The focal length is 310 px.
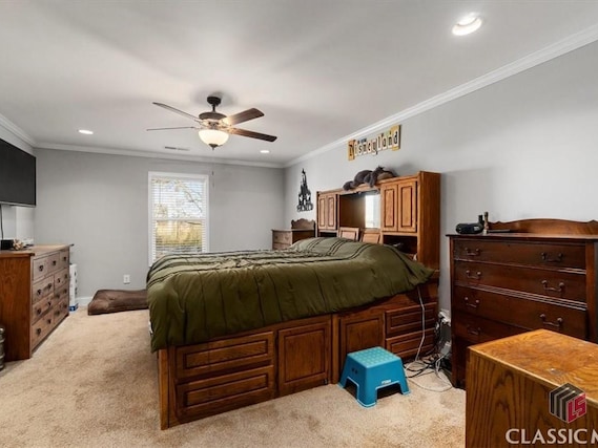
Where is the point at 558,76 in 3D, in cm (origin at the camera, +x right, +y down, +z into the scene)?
(184, -105, 218)

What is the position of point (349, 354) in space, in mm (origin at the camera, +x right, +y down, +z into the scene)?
(406, 1048, 2480)

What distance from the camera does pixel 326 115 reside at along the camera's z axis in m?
3.52

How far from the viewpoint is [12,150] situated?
11.6ft

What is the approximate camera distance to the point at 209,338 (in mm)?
2034

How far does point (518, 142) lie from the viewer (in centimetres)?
242

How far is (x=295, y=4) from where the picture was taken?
175cm

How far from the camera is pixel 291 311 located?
7.50 feet

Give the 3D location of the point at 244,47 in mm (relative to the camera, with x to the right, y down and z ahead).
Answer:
(-383, -1236, 2159)

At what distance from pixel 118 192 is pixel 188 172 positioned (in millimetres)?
1195

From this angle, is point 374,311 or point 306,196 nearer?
point 374,311

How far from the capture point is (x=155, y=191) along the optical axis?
17.9ft

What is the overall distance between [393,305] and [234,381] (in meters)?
1.49

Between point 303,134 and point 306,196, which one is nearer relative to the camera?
point 303,134

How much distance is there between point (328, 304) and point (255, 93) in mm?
2039

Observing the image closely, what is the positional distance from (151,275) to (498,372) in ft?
8.72

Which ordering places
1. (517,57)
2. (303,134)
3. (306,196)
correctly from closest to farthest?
(517,57) < (303,134) < (306,196)

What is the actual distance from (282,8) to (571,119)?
207cm

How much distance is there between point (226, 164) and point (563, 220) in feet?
16.8

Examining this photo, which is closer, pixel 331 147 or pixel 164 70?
pixel 164 70

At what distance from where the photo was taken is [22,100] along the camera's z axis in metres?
3.08

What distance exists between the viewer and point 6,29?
1958 millimetres

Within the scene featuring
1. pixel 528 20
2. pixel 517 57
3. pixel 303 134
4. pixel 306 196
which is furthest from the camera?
pixel 306 196
